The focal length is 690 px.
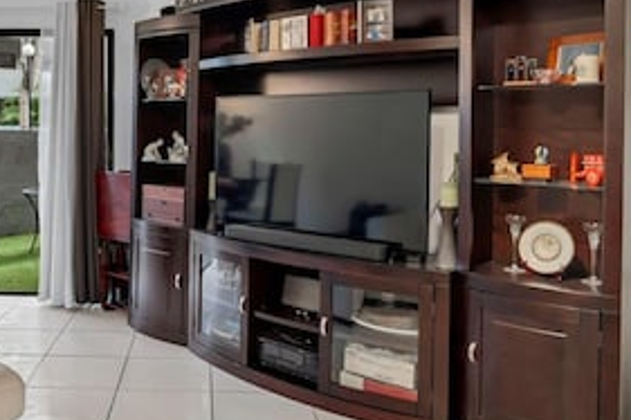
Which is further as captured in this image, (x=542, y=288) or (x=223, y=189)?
(x=223, y=189)

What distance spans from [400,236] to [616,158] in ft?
2.97

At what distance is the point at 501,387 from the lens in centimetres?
307

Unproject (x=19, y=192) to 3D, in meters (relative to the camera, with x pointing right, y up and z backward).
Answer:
(-2.35, 0.13, -5.13)

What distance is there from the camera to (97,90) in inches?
187

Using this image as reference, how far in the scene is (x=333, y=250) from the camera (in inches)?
134

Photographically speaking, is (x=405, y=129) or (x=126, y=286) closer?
(x=405, y=129)

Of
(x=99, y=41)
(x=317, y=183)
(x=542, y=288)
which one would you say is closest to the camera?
(x=542, y=288)

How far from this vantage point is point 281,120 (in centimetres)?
361

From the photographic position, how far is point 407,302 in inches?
130

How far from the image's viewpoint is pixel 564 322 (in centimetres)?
291

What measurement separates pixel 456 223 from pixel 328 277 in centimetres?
63

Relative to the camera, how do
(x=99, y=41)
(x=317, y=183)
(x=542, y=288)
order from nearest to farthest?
(x=542, y=288)
(x=317, y=183)
(x=99, y=41)

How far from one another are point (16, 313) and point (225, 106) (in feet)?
7.31

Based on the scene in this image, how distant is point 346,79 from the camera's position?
3726 mm

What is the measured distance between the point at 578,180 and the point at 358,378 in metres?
1.28

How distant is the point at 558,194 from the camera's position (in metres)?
3.25

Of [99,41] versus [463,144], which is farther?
[99,41]

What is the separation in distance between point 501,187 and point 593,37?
731mm

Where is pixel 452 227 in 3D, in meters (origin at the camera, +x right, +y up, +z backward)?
(0.59, -0.07, -3.34)

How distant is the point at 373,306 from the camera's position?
3386 mm

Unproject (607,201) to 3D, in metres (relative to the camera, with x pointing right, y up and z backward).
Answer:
(1.05, 0.05, -2.86)

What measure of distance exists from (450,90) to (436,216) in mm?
613
